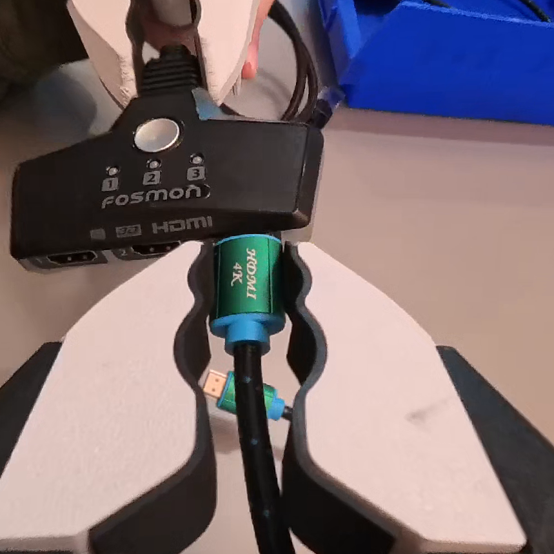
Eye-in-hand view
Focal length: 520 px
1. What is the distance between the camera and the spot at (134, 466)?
7.0 centimeters
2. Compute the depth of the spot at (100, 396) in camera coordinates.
8.1 centimeters
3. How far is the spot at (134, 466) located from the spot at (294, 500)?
2.4 centimeters
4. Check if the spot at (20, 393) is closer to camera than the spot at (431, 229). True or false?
true
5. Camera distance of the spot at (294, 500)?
7.6 centimeters
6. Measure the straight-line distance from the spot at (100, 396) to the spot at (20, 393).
1.3 centimeters
